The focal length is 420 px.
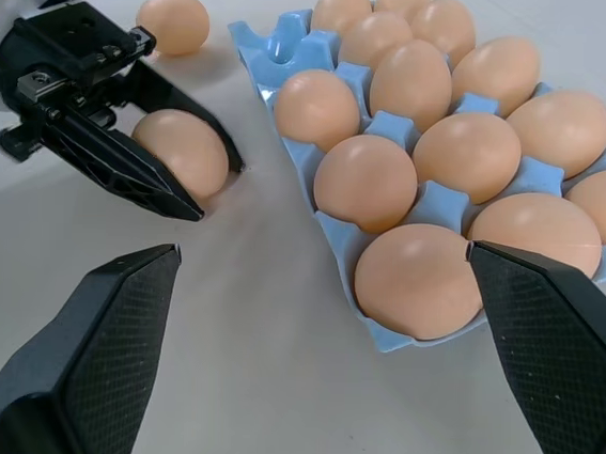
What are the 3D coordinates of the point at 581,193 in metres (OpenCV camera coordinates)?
(0.119, -0.014, 0.177)

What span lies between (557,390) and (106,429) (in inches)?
2.86

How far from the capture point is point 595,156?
192 mm

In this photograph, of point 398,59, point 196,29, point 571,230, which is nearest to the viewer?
point 571,230

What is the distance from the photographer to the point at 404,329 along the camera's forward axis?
0.141 m

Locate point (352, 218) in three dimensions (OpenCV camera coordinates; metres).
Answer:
(0.020, -0.003, 0.170)

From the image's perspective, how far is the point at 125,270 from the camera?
0.253 ft

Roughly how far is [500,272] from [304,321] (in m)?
0.097

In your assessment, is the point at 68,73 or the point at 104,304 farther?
the point at 68,73

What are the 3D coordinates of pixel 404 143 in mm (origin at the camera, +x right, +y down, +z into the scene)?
(47, -38, 193)

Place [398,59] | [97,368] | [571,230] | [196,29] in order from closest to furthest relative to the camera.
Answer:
[97,368] < [571,230] < [398,59] < [196,29]

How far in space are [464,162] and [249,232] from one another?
102mm

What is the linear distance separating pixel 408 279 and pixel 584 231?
0.071m

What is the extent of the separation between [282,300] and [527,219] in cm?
10.1

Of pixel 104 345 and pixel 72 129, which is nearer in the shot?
pixel 104 345

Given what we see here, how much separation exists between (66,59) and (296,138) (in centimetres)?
10.2

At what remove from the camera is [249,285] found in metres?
0.184

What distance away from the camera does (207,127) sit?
0.211 meters

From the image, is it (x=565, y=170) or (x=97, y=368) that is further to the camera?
(x=565, y=170)

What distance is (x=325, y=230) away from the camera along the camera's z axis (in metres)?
0.167

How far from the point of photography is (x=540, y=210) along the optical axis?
0.155 metres

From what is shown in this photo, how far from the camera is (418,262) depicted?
141 millimetres

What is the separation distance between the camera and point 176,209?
0.190 m
